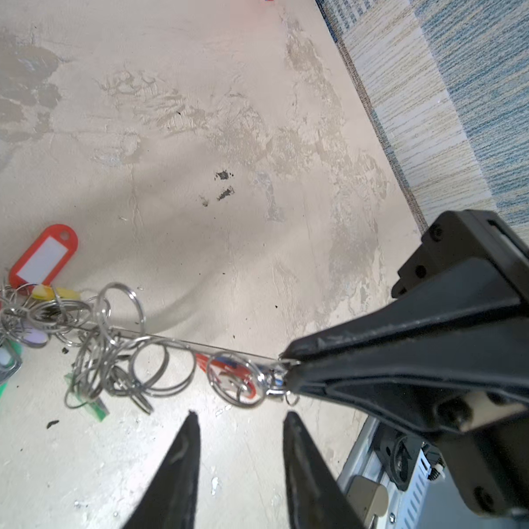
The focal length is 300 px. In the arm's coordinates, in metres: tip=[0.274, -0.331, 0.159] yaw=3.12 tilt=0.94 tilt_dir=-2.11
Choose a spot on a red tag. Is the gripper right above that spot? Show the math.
Red tag: pixel (42, 261)
Spot straight below the gripper: (123, 390)
Gap right in the picture ≈ -0.061 m
Gap up in the picture ≈ 0.077 m
Picture right, in the arm's axes = (cos(yaw), sin(yaw)) = (cos(3.12), sin(3.12)) = (-1.000, 0.022)
Picture up, in the arm's axes = (-sin(yaw), cos(yaw)) = (-0.022, -1.000)
Move = gap right × picture right + gap up × picture up = -0.061 × (-1.000, 0.022) + 0.077 × (-0.022, -1.000) = (0.059, -0.078) m
Target = tip + move = (0.274, -0.331) + (0.059, -0.078) = (0.333, -0.409) m
Distance to move = √(0.059² + (-0.078)²) = 0.098 m
Lined up (within 0.02 m)? 0.098 ≥ 0.02, so no
